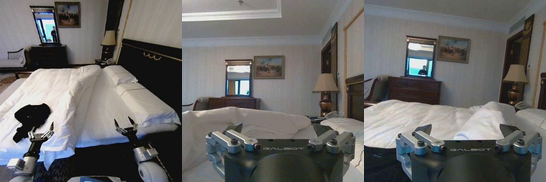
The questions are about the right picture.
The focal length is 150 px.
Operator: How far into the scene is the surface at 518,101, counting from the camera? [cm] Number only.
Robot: 263.5
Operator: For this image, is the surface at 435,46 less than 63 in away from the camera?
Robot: no
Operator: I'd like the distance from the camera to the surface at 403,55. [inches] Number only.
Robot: 141.6
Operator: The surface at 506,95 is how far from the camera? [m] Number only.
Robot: 3.596
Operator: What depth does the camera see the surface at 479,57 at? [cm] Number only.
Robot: 371.3
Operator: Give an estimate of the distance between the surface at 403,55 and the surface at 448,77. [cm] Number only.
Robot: 118.3
